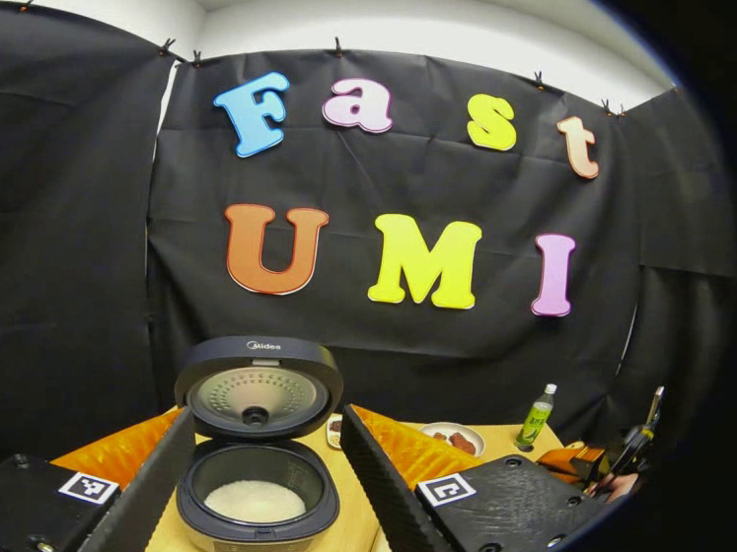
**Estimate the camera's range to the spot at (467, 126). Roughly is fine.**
Depth: 88 cm.

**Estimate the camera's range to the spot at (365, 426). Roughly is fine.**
Depth: 13 cm.

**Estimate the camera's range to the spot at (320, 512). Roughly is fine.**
Depth: 29 cm.

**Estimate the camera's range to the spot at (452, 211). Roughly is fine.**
Depth: 92 cm.

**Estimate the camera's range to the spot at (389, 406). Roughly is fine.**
Depth: 91 cm.

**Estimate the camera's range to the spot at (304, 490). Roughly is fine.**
Depth: 38 cm.

